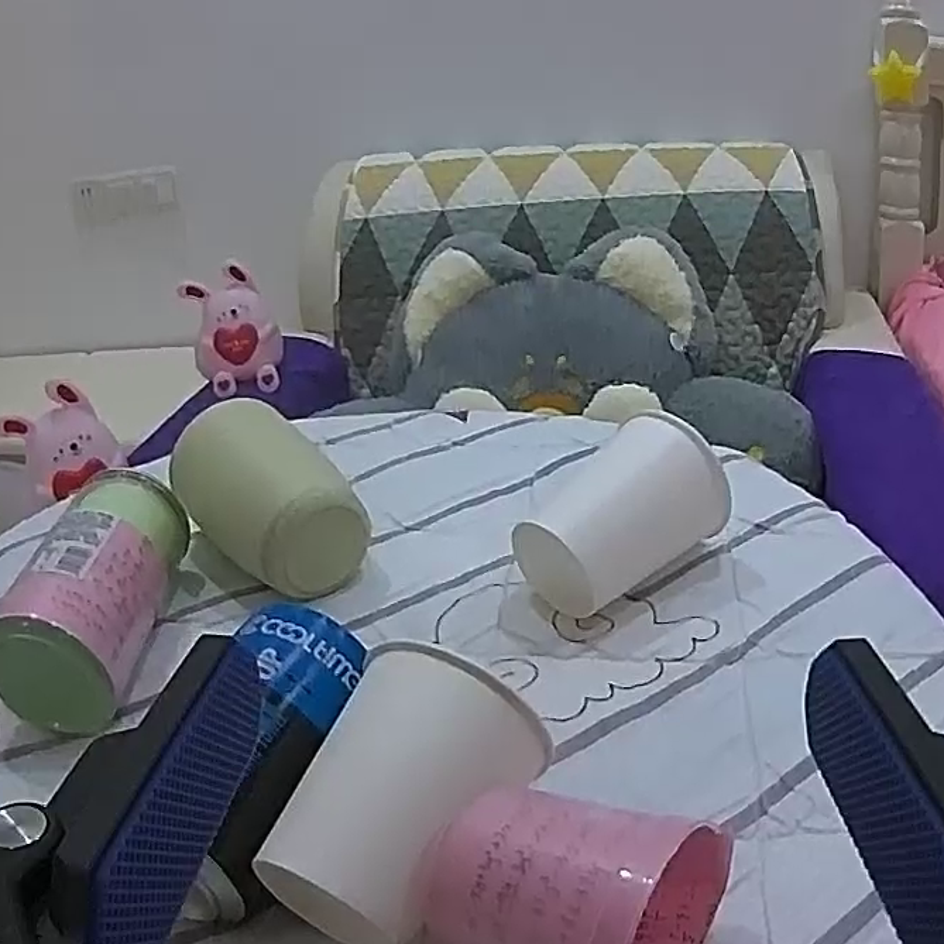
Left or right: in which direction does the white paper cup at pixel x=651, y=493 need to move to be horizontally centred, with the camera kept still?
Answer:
left
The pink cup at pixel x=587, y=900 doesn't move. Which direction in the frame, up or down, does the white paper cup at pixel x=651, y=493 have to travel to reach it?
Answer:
down
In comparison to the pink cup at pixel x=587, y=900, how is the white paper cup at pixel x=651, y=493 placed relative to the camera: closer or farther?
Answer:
farther
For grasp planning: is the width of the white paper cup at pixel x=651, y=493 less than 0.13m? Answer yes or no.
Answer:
Yes.
